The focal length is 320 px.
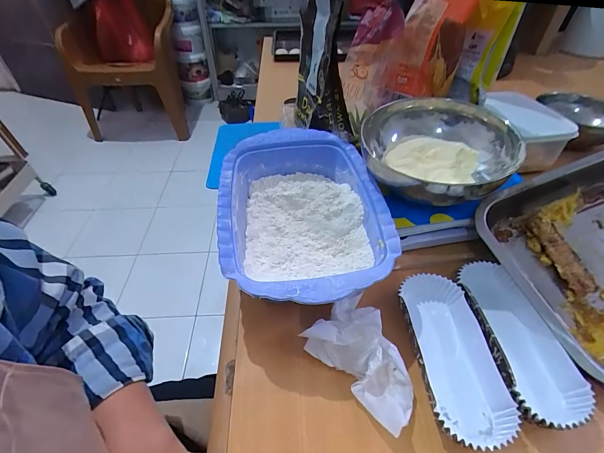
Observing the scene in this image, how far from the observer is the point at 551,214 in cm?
35.6

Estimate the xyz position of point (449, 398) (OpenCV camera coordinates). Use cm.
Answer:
(12.9, 15.1, 27.9)

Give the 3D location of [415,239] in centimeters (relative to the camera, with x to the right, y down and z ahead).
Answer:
(13.2, 1.5, 37.1)

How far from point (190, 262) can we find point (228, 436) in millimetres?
1205

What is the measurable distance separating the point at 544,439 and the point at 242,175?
39.8cm

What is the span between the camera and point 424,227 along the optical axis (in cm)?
36.3

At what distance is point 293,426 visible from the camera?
0.855 feet

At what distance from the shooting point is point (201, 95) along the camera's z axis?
7.334 ft

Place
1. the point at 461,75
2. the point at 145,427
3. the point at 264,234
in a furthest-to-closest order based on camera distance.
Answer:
the point at 461,75, the point at 264,234, the point at 145,427

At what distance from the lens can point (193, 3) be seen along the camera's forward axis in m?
1.864

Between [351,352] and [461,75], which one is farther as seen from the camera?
[461,75]

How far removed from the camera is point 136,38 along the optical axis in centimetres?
181.9

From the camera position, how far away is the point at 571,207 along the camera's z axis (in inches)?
14.18

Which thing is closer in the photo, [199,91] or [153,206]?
[153,206]

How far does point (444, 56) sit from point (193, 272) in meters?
1.260

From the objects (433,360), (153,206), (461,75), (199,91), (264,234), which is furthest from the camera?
(199,91)

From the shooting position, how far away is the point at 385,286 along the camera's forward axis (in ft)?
1.138

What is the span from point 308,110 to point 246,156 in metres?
0.157

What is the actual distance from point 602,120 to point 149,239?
1795mm

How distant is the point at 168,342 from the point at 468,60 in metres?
1.204

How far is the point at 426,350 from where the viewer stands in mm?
306

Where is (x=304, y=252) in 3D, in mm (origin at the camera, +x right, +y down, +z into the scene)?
(2, 29, 359)

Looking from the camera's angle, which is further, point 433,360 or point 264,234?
point 264,234
